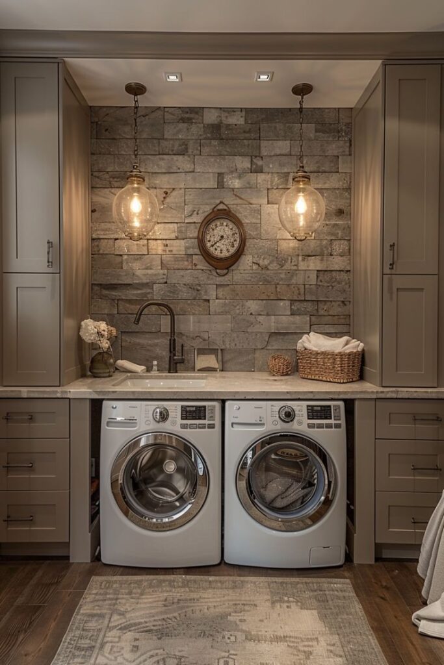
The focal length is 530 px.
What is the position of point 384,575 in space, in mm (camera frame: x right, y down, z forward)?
(810, 1211, 2666)

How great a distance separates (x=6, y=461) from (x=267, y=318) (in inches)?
69.2

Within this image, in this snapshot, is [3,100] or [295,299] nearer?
[3,100]

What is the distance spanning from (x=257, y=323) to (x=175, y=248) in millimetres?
725

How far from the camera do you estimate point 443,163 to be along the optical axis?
9.25 ft

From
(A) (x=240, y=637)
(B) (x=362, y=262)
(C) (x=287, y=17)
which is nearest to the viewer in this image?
(A) (x=240, y=637)

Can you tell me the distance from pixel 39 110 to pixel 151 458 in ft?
6.26

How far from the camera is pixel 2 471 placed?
9.06 ft

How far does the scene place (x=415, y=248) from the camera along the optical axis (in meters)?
2.84

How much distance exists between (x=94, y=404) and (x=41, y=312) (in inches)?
26.5

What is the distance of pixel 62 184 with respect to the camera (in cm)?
284

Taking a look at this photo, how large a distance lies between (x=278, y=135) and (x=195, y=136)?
0.53 metres

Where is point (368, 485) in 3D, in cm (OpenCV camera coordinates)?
(76, 79, 277)

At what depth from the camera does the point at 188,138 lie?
345cm

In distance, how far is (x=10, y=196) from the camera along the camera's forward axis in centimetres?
283

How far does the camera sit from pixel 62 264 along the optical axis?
9.32 feet

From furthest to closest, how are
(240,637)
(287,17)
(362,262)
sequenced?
(362,262)
(287,17)
(240,637)

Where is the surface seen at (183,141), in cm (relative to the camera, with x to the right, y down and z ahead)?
(-25, -123, 345)

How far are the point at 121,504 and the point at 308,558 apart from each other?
98 cm

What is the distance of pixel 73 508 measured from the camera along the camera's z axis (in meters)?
2.76

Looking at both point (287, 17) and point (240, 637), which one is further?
point (287, 17)

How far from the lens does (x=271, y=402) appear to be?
272 centimetres
